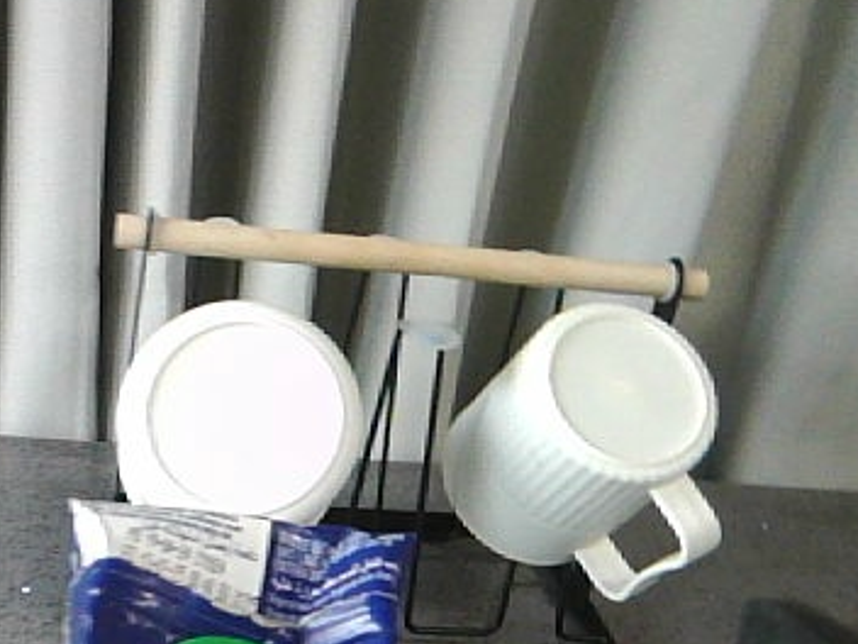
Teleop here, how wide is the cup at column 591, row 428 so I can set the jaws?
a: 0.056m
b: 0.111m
b
